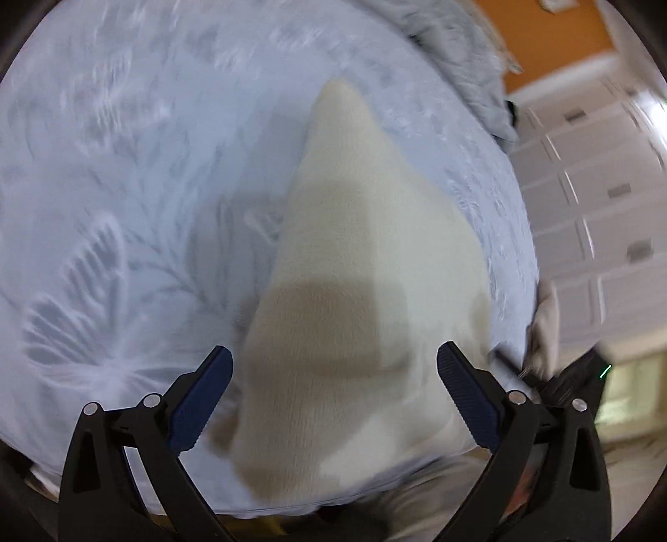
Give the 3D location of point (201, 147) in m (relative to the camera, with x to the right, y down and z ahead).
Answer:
(-0.093, -0.087, 0.149)

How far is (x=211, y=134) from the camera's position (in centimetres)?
15.6

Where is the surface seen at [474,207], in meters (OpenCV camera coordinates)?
(0.267, -0.120, 0.422)

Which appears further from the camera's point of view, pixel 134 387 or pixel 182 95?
pixel 182 95

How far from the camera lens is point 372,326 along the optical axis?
0.373 feet

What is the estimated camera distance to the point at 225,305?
143 mm

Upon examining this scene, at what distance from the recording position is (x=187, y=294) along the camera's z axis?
0.13 metres

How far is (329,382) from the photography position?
102mm

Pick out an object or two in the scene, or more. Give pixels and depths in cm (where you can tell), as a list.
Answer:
- butterfly-print bedspread (124, 187): 11.3 cm
- cream knit garment (358, 300): 11.4 cm
- grey blanket (458, 54)

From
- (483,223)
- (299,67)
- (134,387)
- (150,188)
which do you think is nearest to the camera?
(134,387)

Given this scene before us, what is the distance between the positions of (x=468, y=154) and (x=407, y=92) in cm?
22.5

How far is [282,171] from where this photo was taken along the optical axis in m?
0.19

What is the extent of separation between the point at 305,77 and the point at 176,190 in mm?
208

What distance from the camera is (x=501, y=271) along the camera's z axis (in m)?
0.45

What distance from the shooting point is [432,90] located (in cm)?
52.9

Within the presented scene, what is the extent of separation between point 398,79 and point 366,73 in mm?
128

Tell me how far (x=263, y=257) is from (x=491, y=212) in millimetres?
544

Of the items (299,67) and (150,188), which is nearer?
(150,188)
